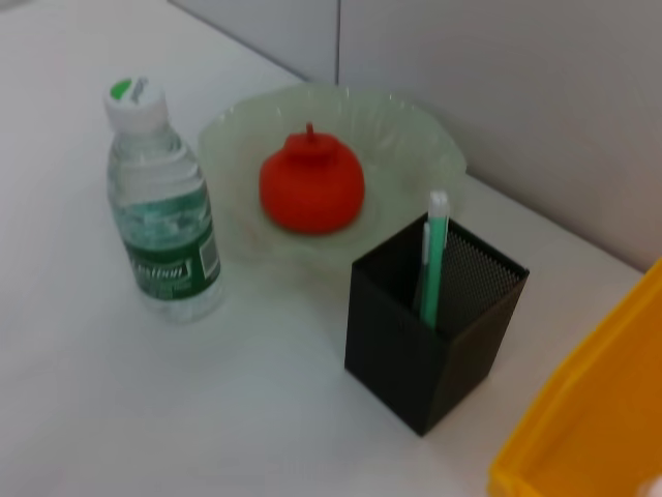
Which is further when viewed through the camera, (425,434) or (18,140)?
(18,140)

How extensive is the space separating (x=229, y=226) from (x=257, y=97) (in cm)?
12.1

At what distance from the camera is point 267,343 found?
1.460 feet

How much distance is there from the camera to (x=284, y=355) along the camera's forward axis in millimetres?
438

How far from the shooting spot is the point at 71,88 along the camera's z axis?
658 mm

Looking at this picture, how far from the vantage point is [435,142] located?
1.729 feet

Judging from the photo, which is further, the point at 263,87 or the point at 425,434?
the point at 263,87

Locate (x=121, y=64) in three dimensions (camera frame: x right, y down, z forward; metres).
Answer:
(-0.238, -0.203, 0.693)

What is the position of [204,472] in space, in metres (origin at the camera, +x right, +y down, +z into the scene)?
(-0.081, 0.134, 0.380)

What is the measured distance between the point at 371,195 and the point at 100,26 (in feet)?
1.411

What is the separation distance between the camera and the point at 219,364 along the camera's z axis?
431 millimetres

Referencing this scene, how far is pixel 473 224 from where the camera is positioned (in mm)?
534

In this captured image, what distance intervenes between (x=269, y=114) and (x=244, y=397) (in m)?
0.261

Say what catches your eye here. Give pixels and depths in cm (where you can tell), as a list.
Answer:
- pen holder (434, 326)
- bottle (160, 222): 38.1 cm

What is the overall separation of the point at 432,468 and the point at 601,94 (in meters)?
0.287

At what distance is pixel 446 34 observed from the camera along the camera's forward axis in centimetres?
52.1

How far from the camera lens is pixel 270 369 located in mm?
431

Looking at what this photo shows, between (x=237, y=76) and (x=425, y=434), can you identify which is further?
(x=237, y=76)
